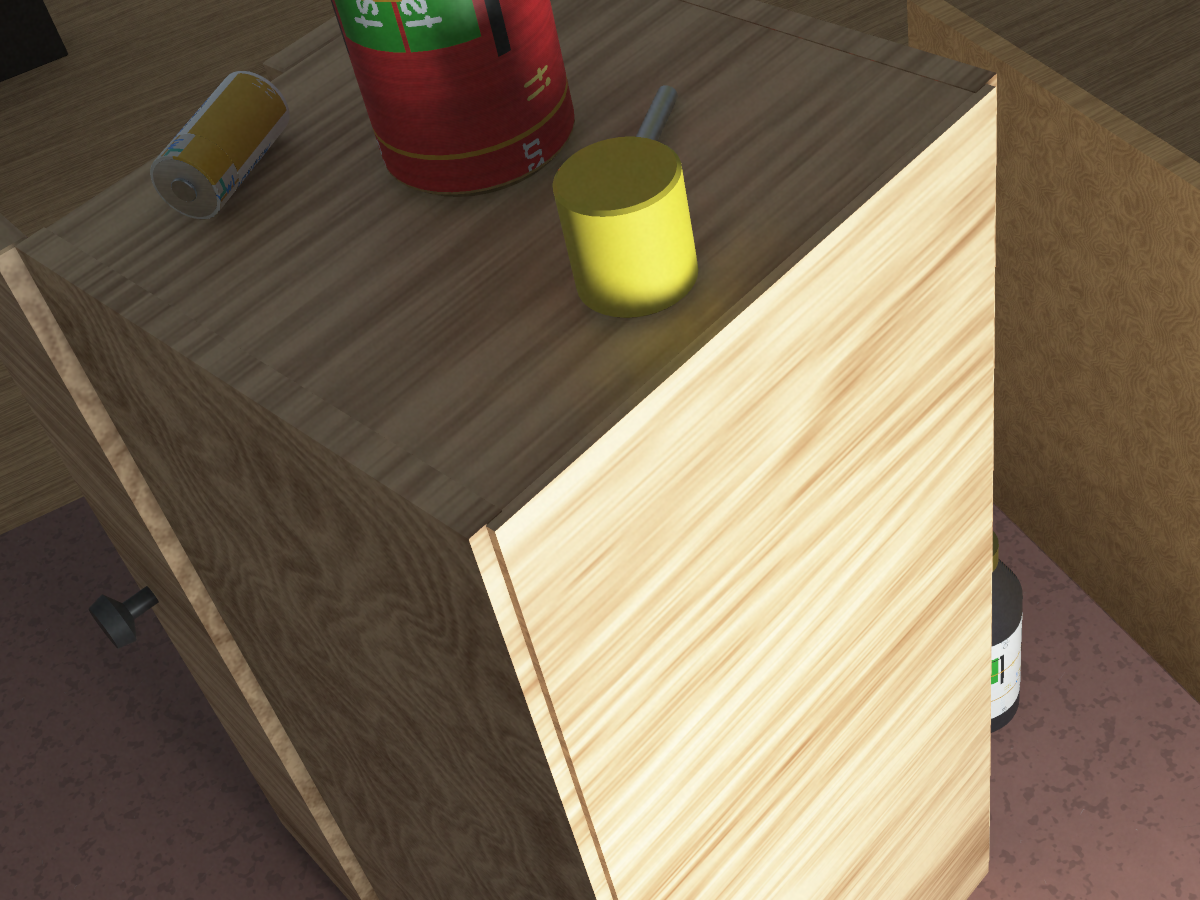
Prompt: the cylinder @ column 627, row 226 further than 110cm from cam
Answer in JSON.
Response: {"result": false}

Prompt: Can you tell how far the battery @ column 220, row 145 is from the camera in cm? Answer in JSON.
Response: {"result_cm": 51.0}

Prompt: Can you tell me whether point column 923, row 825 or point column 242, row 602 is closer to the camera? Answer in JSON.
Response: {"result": "point column 242, row 602"}

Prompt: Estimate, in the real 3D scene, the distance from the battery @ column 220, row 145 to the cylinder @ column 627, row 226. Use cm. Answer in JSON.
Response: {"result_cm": 16.4}

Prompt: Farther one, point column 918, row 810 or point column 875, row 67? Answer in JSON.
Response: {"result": "point column 918, row 810"}

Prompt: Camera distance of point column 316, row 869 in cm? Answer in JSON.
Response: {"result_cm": 92.2}

